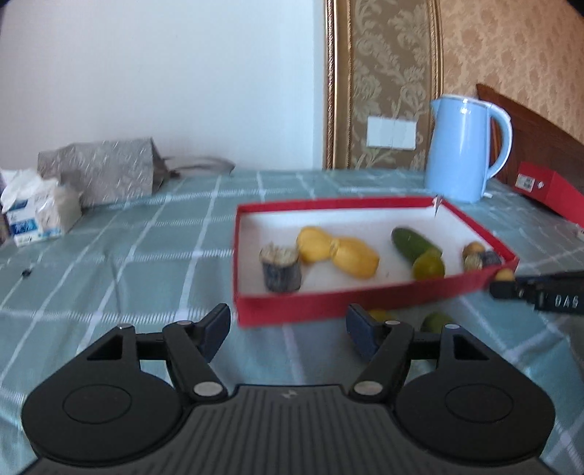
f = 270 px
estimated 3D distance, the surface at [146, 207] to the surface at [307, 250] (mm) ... 330
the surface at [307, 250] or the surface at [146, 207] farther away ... surface at [146, 207]
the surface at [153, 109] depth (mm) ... 663
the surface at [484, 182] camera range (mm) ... 502
